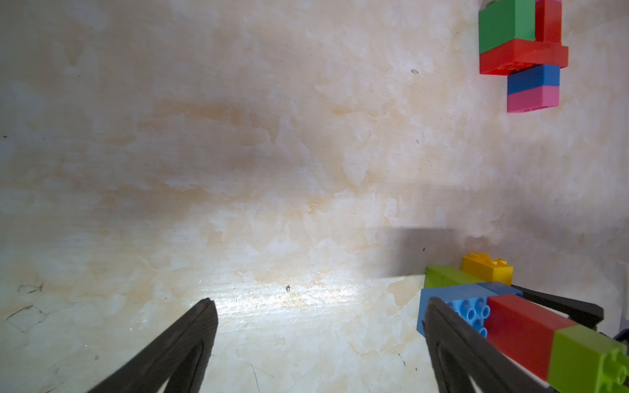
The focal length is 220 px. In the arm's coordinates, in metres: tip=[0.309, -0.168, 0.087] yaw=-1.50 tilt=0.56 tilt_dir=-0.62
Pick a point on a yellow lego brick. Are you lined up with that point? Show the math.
Yellow lego brick: at (490, 269)
Spot straight below the gripper: (279, 255)
Gap right in the picture: about 0.202 m
Gap up in the picture: about -0.029 m
Picture right, in the arm's axes = (cos(yaw), sin(yaw)) = (cos(-1.50), sin(-1.50)) = (0.071, -0.997)
Picture up, in the arm's axes = (-sin(yaw), cos(yaw)) = (0.997, 0.071)
Move = gap right * picture right + gap up * picture up = 0.202 * (0.071, -0.997) + (-0.029) * (0.997, 0.071) = (-0.015, -0.203) m
Target = tip + move = (0.309, -0.168) + (-0.015, -0.203) = (0.294, -0.371) m
Length of the move = sqrt((-0.015)^2 + (-0.203)^2) = 0.204 m
Lined up (within 0.02 m)? 0.204 >= 0.02, so no
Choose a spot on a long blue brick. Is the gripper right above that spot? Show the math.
Long blue brick: at (542, 75)
Spot straight below the gripper: (279, 255)
Gap right in the picture: about 0.261 m
Gap up in the picture: about 0.151 m
Picture right, in the arm's axes = (cos(yaw), sin(yaw)) = (cos(-1.50), sin(-1.50)) = (0.071, -0.997)
Picture up, in the arm's axes = (-sin(yaw), cos(yaw)) = (0.997, 0.071)
Move = gap right * picture right + gap up * picture up = 0.261 * (0.071, -0.997) + 0.151 * (0.997, 0.071) = (0.169, -0.249) m
Target = tip + move = (0.309, -0.168) + (0.169, -0.249) = (0.478, -0.417) m
Length of the move = sqrt(0.169^2 + (-0.249)^2) = 0.301 m
Lined up (within 0.02 m)? 0.301 >= 0.02, so no
